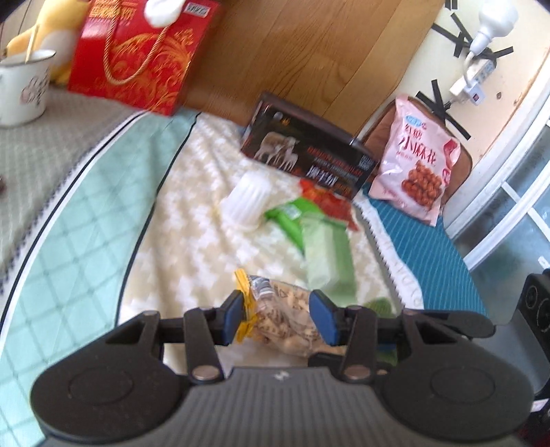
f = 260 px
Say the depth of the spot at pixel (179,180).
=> 23.6 centimeters.
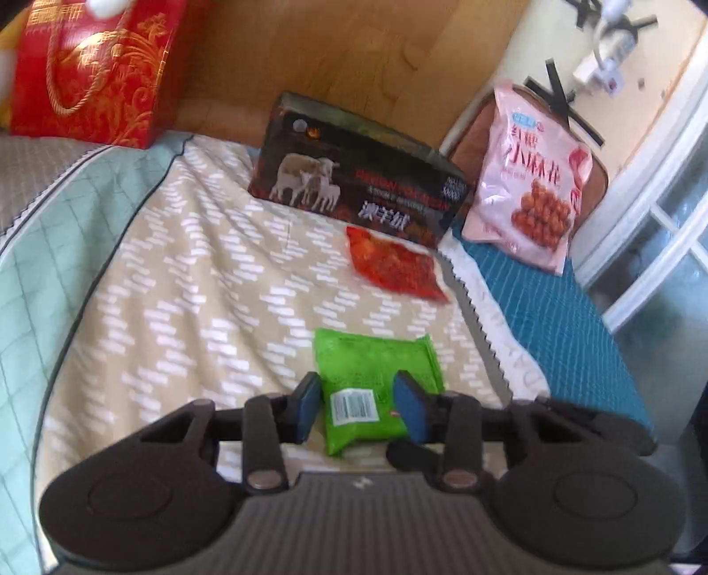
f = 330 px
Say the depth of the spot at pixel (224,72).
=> 29.1 centimeters.
